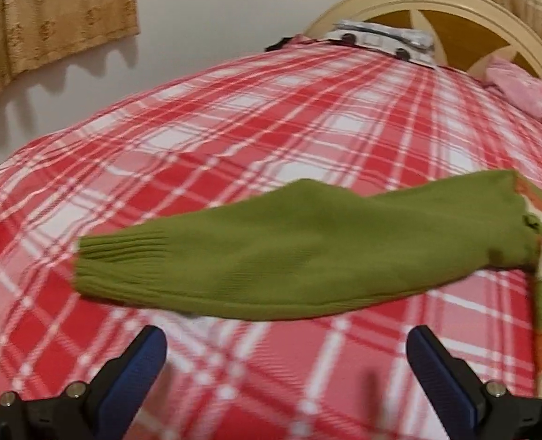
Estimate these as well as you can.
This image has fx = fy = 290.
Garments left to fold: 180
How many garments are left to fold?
There are 180 garments left to fold.
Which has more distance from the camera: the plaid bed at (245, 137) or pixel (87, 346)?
The plaid bed at (245, 137).
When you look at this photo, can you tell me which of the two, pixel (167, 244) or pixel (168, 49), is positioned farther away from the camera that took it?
Pixel (168, 49).
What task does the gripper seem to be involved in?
It seems to be handling or folding a piece of clothing.
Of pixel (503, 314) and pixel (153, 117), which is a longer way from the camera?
Pixel (153, 117).
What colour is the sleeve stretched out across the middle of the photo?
The sleeve is olive green.
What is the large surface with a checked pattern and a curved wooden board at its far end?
A bed
